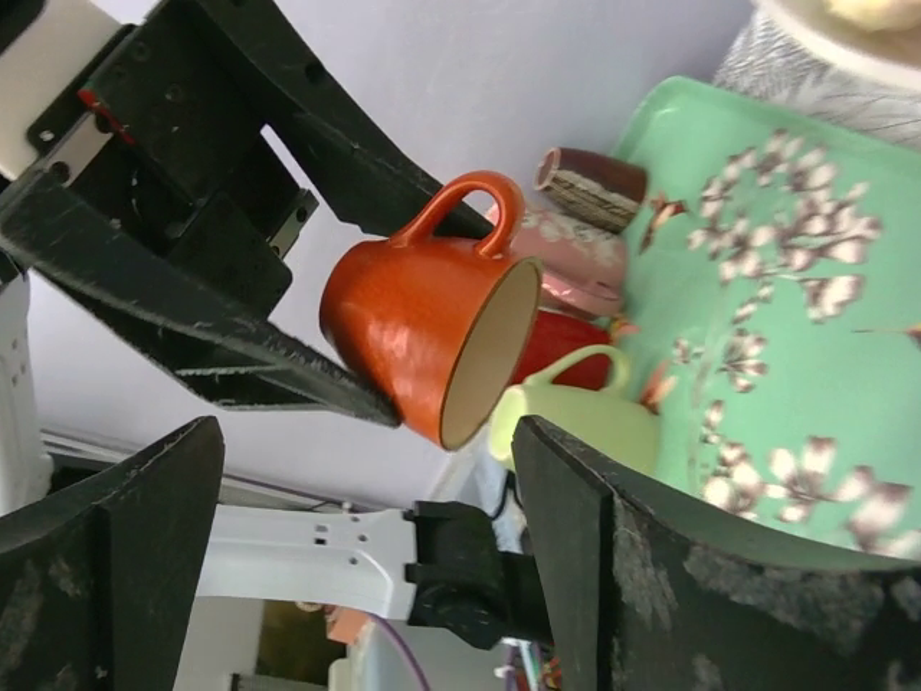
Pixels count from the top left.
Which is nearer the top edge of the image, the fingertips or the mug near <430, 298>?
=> The mug near <430, 298>
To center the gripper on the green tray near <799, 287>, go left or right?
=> Right
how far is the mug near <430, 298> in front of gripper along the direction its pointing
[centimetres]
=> 3.8 cm
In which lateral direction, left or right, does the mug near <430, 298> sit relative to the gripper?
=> Right
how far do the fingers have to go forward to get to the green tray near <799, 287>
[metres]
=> 0.186 m
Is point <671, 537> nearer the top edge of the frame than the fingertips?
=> No
